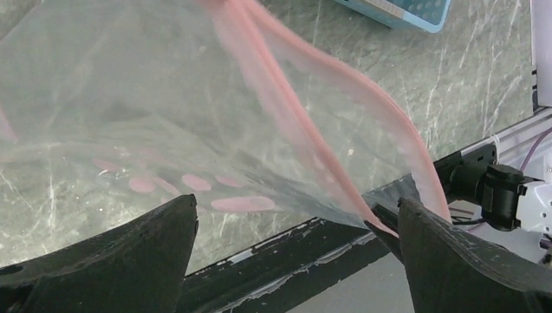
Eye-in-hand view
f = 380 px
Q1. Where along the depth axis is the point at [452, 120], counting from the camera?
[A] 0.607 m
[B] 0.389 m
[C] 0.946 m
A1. [A] 0.607 m

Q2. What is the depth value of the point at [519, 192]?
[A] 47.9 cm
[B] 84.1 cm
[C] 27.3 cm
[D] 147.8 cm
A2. [A] 47.9 cm

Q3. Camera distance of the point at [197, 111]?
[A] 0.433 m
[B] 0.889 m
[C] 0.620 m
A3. [A] 0.433 m

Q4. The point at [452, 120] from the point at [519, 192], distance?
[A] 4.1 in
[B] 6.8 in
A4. [B] 6.8 in

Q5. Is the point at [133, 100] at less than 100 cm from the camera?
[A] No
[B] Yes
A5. [B] Yes

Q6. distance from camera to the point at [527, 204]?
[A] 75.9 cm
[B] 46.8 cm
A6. [B] 46.8 cm

